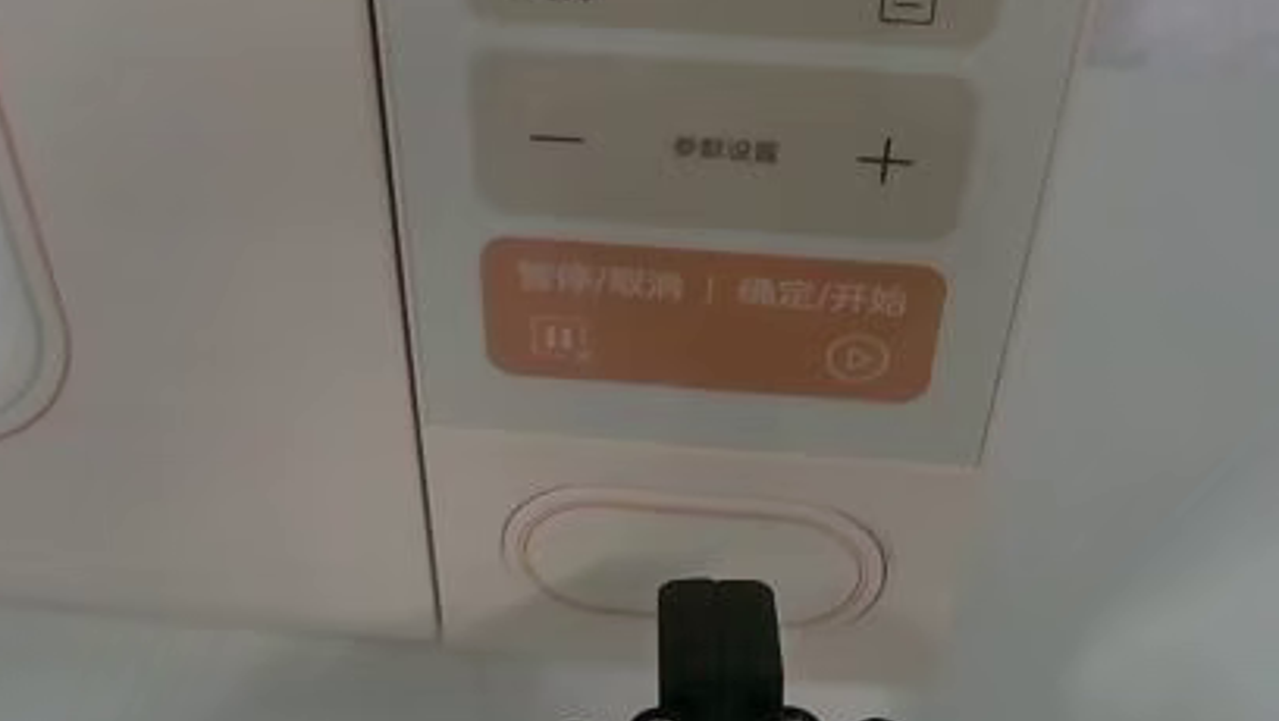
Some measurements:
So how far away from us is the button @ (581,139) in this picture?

Maybe 147 millimetres.

